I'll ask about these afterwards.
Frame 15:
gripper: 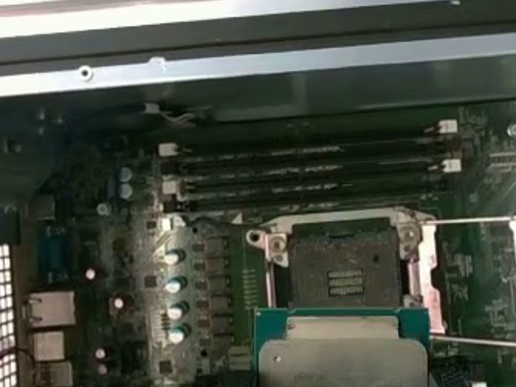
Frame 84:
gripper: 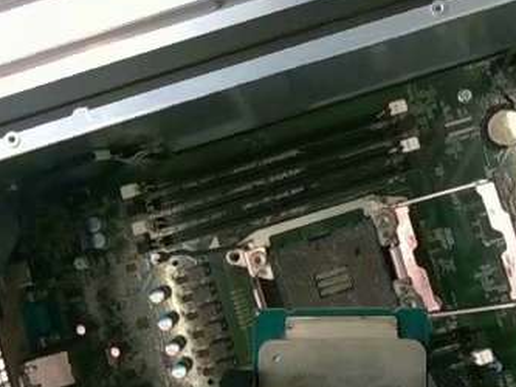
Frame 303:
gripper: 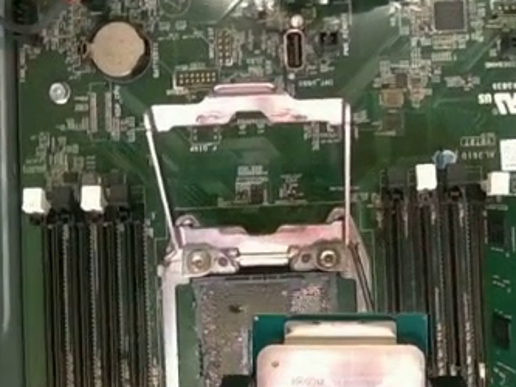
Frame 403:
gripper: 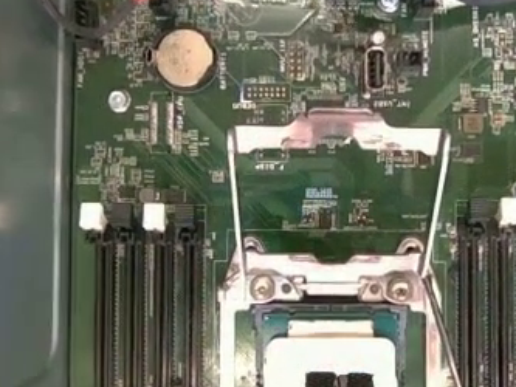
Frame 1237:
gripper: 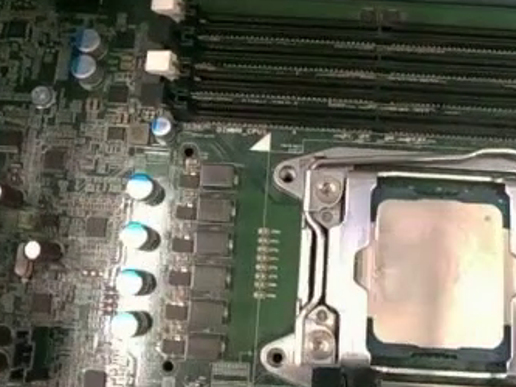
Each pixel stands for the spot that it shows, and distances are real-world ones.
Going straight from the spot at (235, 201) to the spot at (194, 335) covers 0.042 m.
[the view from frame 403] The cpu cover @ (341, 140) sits 0.212 m from the camera.
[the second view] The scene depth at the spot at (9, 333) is 0.320 m.
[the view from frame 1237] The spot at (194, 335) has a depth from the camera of 0.183 m.
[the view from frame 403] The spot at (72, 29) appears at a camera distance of 0.198 m.
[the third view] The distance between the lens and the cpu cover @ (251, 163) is 0.227 m.
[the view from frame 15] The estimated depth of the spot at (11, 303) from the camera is 0.310 m.
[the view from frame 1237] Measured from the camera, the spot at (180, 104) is 0.188 m away.
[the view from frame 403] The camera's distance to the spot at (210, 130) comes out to 0.216 m.
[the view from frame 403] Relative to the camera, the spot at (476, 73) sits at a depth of 0.208 m.
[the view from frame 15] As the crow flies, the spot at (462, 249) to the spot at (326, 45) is 0.182 m.
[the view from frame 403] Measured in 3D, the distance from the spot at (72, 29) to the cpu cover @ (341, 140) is 0.096 m.
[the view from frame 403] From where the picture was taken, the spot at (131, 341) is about 0.217 m away.
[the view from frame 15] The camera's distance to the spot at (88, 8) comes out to 0.374 m.
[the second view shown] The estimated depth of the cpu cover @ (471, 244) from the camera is 0.326 m.
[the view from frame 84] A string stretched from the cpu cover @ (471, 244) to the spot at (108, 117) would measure 0.215 m.
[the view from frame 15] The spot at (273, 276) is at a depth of 0.332 m.
